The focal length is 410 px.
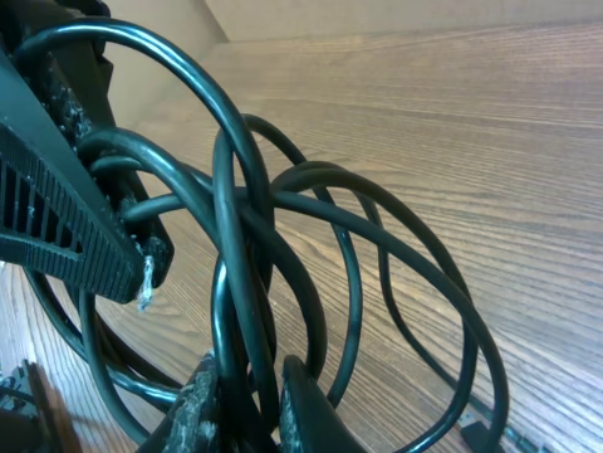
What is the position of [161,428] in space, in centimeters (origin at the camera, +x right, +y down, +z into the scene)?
(-2.1, 3.0, 6.0)

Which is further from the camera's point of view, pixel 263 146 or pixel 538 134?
pixel 263 146

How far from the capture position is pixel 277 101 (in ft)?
2.32

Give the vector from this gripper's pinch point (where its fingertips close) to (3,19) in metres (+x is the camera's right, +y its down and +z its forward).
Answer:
(-0.066, -0.087, 0.001)

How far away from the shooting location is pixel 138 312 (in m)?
0.53

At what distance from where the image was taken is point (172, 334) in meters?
0.48

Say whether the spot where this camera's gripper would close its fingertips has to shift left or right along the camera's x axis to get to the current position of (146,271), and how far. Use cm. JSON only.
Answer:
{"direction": "left", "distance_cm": 2.6}

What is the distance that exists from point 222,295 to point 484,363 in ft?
0.96

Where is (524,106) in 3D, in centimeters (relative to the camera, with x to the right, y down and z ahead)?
(23.4, -12.7, 45.3)

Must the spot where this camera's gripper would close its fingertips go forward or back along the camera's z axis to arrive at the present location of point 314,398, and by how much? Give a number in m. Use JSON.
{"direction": "back", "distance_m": 0.024}

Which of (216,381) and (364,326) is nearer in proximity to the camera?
(216,381)

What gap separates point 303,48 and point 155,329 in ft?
1.90

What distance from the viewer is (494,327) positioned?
332mm

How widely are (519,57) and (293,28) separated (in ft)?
1.53

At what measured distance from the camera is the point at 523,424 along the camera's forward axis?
286 mm

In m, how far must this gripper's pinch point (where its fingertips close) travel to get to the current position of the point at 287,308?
0.34

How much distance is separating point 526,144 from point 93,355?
0.43 meters

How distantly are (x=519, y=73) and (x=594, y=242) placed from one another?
0.24m

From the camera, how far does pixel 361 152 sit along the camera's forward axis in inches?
20.70

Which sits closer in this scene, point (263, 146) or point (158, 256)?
point (158, 256)

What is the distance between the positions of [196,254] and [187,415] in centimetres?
50.5

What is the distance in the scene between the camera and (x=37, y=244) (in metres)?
0.09

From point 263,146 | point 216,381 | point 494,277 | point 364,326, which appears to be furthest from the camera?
point 263,146

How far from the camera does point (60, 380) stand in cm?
52.4

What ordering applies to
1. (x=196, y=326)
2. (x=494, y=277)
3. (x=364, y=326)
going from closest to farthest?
(x=494, y=277), (x=364, y=326), (x=196, y=326)

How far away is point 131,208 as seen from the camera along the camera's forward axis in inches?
3.54

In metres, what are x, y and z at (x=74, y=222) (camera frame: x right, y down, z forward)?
(-0.051, -0.001, 0.087)
